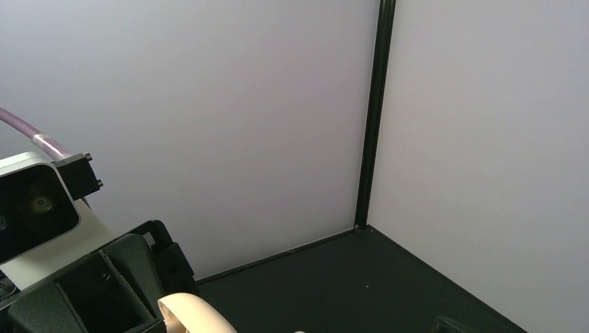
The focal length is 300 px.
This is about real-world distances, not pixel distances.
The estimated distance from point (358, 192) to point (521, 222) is 17.8 in.
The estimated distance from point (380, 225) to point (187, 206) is 22.7 in.
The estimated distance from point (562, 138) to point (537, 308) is 12.9 in.
